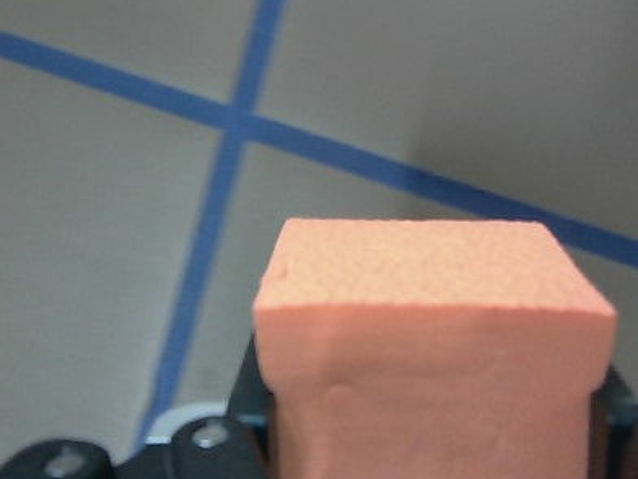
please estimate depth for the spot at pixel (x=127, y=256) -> Looks like 29.2 cm.
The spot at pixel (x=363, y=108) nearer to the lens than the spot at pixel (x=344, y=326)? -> no
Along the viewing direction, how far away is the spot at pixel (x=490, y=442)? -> It's 13.3 cm away.
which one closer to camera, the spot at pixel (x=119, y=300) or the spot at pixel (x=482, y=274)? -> The spot at pixel (x=482, y=274) is nearer the lens.
